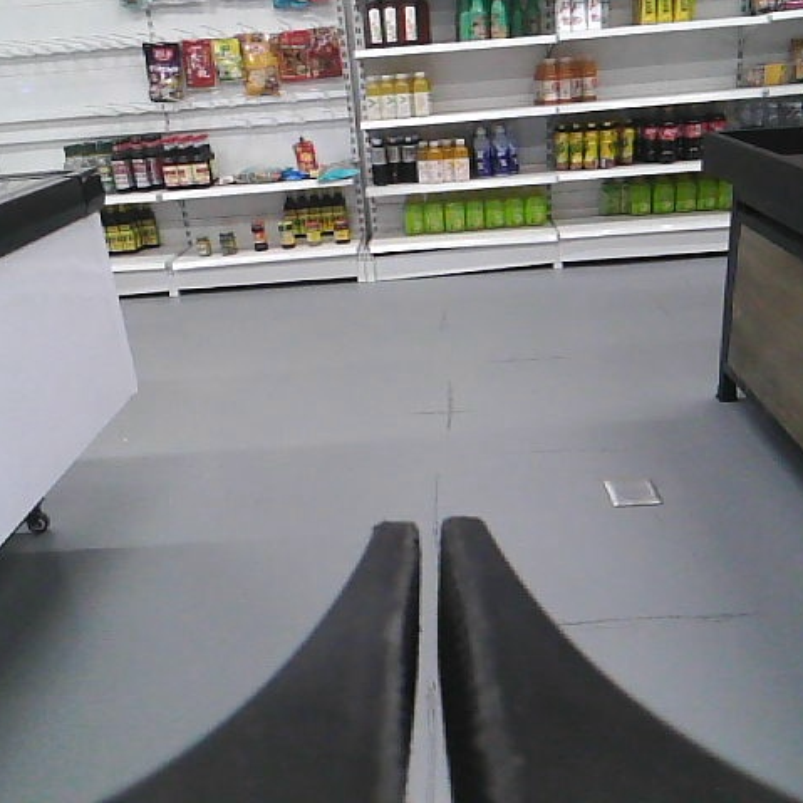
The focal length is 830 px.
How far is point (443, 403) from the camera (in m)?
2.571
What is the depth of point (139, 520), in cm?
203.8
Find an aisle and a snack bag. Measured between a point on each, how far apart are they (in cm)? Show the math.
Aisle: pixel (299, 416), depth ~ 255.9 cm
Snack bag: pixel (161, 56), depth ~ 393.4 cm
Offset across the image ~ 183.7 cm
Depth offset = 393.4 - 255.9 = 137.5 cm
Straight-line distance = sqrt(offset across the image**2 + depth offset**2) = sqrt(183.7**2 + 137.5**2) = 229.5 cm
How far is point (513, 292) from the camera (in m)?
3.610
